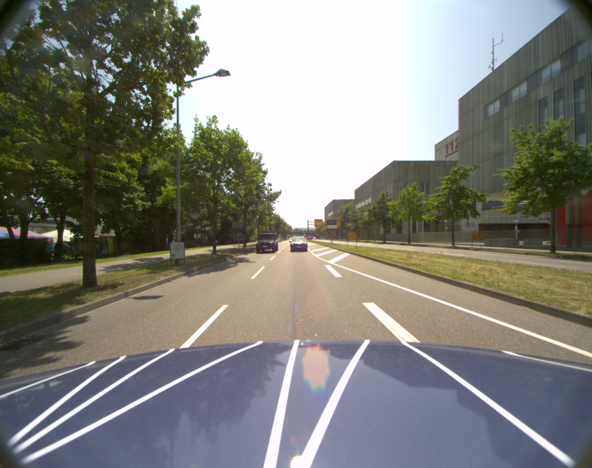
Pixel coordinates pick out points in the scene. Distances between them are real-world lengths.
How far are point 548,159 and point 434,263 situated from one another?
47.4ft

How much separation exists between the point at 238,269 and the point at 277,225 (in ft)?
183

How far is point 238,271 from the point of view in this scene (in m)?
10.1

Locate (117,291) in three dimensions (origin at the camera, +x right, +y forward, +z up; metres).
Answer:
(-5.34, 6.17, -1.65)

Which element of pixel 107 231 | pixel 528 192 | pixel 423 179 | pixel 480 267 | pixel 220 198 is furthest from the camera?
pixel 423 179

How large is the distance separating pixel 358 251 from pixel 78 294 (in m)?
15.5

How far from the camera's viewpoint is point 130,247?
25.1 metres

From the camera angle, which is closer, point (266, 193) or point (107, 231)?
point (266, 193)

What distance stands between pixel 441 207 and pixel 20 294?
115ft

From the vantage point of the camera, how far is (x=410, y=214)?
110 ft

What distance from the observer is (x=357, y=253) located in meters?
15.7

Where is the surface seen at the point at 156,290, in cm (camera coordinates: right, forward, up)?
(-467, 687, -177)

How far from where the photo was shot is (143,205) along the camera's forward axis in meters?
17.3

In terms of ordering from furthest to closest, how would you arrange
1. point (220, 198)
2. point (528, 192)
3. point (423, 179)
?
1. point (423, 179)
2. point (528, 192)
3. point (220, 198)

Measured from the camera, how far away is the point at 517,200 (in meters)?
18.2

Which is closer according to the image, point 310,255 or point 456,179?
point 310,255

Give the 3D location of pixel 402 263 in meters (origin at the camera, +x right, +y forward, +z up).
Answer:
(5.12, 10.11, -1.33)

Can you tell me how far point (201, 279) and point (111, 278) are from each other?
3339mm

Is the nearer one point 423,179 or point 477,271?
point 477,271

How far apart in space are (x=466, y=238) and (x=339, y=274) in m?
34.1

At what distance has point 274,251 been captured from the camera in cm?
1951

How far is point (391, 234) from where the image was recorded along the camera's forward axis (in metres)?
57.4

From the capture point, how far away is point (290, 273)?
9.24 m
